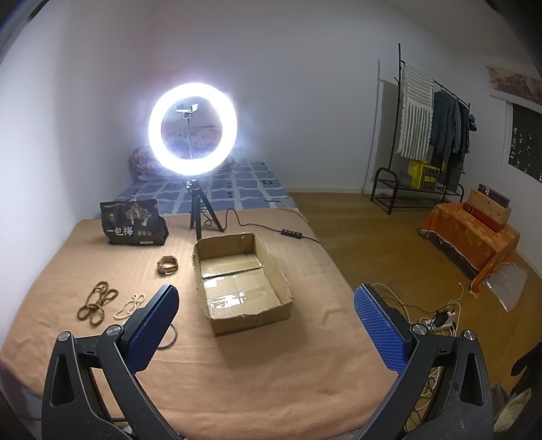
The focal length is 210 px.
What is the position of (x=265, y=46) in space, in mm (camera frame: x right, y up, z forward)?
(-10, 1509, 1284)

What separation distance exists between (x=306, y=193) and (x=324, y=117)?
0.77 meters

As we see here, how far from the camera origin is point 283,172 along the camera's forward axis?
189.6 centimetres

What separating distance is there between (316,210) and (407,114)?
1.26 meters

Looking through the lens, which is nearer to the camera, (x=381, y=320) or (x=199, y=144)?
(x=381, y=320)

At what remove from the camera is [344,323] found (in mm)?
379

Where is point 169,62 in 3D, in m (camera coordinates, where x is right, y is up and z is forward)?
(-0.809, 1.344, 1.188)

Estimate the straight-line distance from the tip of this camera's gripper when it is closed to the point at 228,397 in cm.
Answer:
26.7

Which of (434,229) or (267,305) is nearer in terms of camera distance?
(267,305)

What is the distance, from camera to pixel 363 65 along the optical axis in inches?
56.72

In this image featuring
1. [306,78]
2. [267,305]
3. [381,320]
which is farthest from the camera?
[306,78]

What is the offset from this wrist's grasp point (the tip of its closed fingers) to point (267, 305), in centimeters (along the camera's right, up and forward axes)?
(0.1, -13.2, 28.4)

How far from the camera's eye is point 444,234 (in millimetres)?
1114

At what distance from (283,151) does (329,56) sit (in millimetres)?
1063

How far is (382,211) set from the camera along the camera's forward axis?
1720mm

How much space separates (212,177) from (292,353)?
118.0 centimetres

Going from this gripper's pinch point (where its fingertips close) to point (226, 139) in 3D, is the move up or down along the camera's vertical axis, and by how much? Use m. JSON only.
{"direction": "up", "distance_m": 0.259}

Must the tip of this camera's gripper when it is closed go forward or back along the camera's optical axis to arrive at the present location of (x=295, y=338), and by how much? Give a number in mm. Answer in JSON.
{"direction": "forward", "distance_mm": 220}

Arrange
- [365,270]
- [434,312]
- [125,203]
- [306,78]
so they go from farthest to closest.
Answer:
1. [306,78]
2. [365,270]
3. [434,312]
4. [125,203]

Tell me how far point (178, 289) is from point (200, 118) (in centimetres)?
142.4

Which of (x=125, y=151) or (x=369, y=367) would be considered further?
(x=125, y=151)

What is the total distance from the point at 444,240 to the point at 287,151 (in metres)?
1.52

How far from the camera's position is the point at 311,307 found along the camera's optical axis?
0.42 meters

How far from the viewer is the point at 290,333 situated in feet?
1.18

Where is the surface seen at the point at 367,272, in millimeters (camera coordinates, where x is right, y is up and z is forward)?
(541, -258, 1011)

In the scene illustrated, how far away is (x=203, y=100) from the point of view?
1.510 feet

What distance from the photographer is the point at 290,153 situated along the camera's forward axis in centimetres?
181.4
